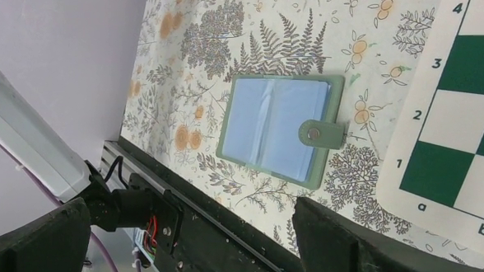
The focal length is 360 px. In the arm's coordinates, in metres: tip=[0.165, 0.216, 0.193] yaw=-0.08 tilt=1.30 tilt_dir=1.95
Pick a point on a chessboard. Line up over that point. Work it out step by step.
Chessboard: pixel (458, 185)
Where the gripper would land: (423, 210)
Offset right in the picture ≈ 0.023 m
Offset up in the picture ≈ 0.016 m
Picture right, in the arm's axes = (cos(yaw), sin(yaw)) = (cos(-0.08), sin(-0.08)) = (0.997, -0.080)
Picture up, in the arm's axes = (-sin(yaw), cos(yaw)) = (0.080, 0.997)
Move = offset right × picture right + offset up × picture up = 0.023 × (0.997, -0.080) + 0.016 × (0.080, 0.997) = (0.024, 0.014) m
Target = tip + move = (0.165, 0.216) + (0.024, 0.014) = (0.189, 0.230) m
Distance to move = √(0.024² + 0.014²) = 0.028 m
Lined up already (within 0.02 m)? 0.028 ≥ 0.02, so no
